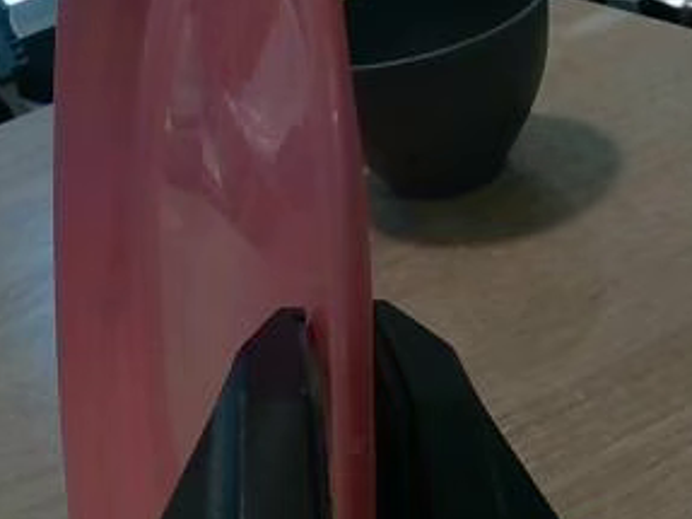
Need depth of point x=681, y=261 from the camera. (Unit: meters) 0.284 m.
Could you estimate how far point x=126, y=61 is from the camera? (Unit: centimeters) 18.3 cm.
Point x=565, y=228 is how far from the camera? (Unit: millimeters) 313 mm.
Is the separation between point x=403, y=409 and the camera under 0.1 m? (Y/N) Y.
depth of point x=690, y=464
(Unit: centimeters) 22.3 cm.
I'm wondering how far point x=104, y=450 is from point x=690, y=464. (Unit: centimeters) 12.5 cm.
